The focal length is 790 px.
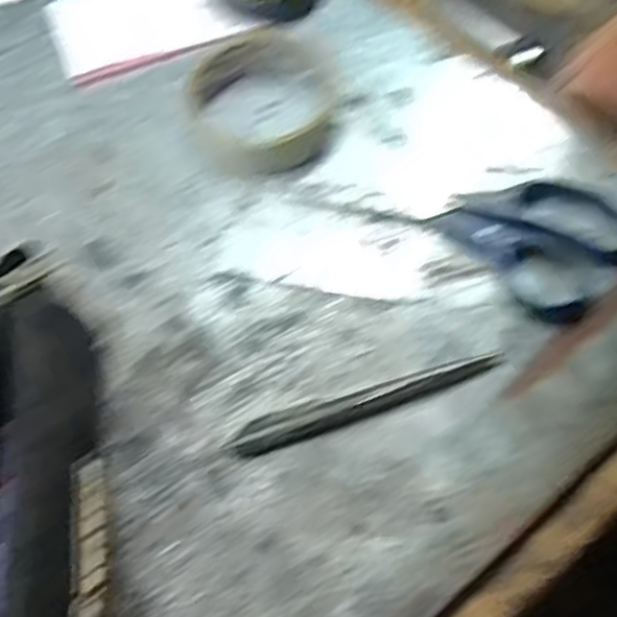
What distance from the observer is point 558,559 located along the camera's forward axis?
0.335 m

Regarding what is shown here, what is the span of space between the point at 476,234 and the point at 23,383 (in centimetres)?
22.7

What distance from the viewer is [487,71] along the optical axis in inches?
18.19

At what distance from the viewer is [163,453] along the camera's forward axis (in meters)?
0.367

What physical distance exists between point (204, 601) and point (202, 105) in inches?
10.67

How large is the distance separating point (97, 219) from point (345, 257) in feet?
0.453

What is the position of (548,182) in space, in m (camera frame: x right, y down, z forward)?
(0.122, -0.064, 0.405)

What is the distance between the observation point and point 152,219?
43.2 centimetres

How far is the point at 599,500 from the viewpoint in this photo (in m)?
0.347

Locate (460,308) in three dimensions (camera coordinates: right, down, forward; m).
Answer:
(0.075, 0.000, 0.389)

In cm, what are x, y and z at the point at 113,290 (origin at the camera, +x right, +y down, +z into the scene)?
(-10.1, -0.9, 41.2)

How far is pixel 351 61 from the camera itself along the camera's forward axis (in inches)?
18.72

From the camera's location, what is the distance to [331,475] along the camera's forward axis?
35.6 cm

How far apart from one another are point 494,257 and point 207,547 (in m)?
0.196

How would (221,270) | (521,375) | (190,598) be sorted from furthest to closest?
(221,270)
(521,375)
(190,598)

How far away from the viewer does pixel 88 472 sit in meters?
0.328

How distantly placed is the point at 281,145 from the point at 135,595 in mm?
249

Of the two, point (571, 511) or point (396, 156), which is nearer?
point (571, 511)

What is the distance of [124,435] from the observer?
0.372 m

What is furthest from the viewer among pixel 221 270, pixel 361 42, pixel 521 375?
pixel 361 42

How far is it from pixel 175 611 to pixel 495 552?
137 millimetres

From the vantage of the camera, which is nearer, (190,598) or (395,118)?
(190,598)

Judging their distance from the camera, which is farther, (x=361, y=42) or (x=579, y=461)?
(x=361, y=42)
